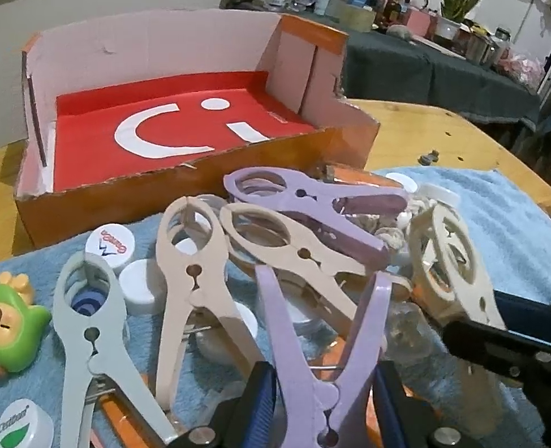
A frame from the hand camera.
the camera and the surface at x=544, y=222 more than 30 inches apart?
Nope
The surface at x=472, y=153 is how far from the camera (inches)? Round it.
17 inches
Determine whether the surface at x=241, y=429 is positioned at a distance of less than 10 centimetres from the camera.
Yep
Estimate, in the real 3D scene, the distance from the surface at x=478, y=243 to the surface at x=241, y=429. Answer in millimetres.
267 millimetres
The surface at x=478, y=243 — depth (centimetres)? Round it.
26 centimetres
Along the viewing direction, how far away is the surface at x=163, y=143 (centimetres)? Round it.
30 centimetres
